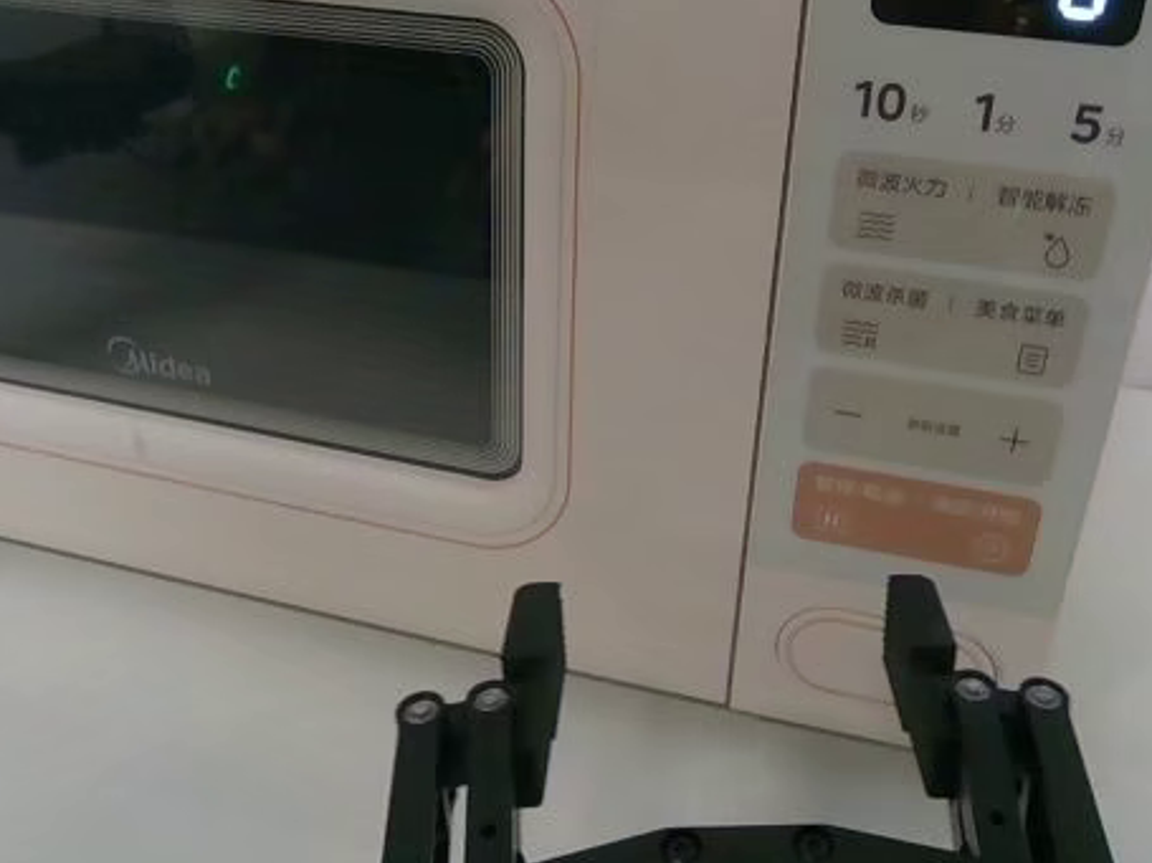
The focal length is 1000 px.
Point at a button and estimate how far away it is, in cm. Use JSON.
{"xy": [968, 431], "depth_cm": 23.6}
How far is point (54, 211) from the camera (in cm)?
28.2
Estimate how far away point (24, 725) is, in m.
0.281
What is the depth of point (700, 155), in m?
0.228
